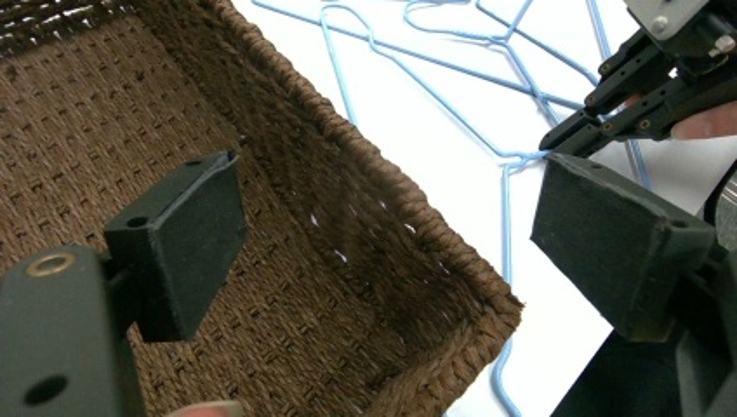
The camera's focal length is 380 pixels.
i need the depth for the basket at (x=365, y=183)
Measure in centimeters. 13.5 cm.
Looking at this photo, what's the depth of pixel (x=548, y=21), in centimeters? 38.0 cm.
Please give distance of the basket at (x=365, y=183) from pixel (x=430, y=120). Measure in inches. 7.1 in.
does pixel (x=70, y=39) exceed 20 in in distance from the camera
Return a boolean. False
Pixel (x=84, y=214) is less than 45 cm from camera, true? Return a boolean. True
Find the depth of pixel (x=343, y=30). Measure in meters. 0.341 m.
